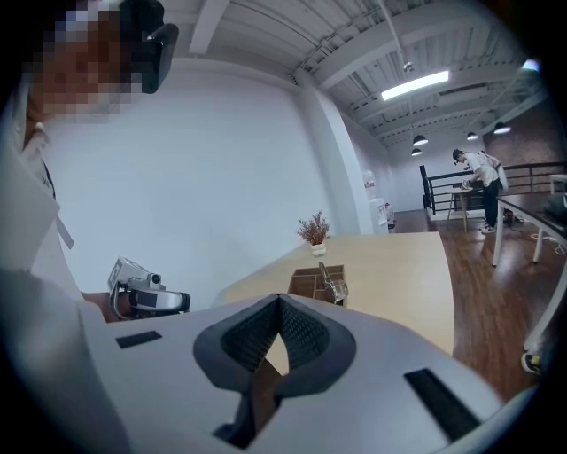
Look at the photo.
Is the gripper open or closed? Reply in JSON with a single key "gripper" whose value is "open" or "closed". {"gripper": "closed"}
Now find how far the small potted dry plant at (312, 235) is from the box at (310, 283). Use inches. 15in
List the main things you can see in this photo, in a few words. Gripper, table, wooden box, potted dried plant, people, ceiling lights, railing
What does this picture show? A fisheye view over a gripper's black fingers shows a pale wooden table with a compartmented box and a potted dried plant, in a white-walled room with people in it.
